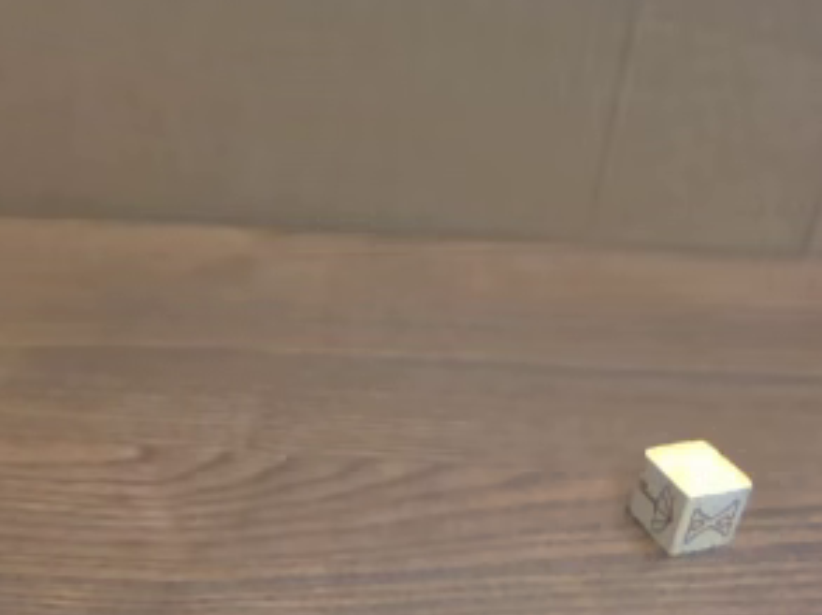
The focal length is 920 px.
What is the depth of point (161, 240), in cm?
59.5
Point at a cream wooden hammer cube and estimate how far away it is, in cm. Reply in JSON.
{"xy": [694, 490], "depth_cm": 34.1}
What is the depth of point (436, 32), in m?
0.556
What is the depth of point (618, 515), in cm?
37.3
